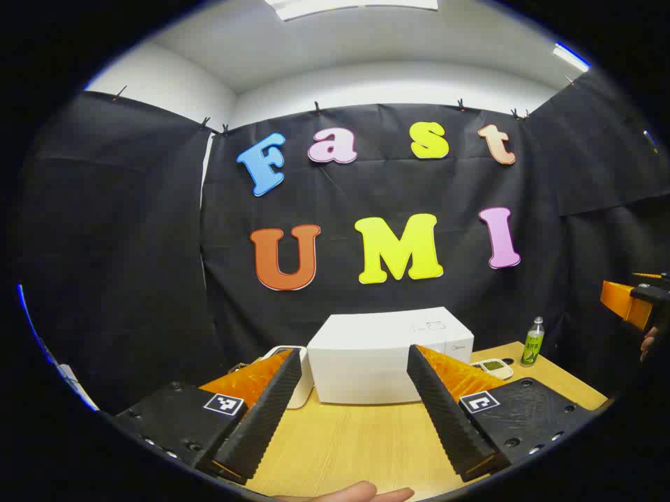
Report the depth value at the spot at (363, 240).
about 84.4 cm
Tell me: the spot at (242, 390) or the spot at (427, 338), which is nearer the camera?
the spot at (242, 390)
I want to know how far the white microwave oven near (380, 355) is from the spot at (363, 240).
about 51.5 cm
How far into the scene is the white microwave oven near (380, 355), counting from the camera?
about 42.9 cm
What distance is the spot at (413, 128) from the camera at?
about 84.2 cm
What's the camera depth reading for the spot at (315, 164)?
about 90.8 cm
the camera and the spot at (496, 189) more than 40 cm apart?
yes
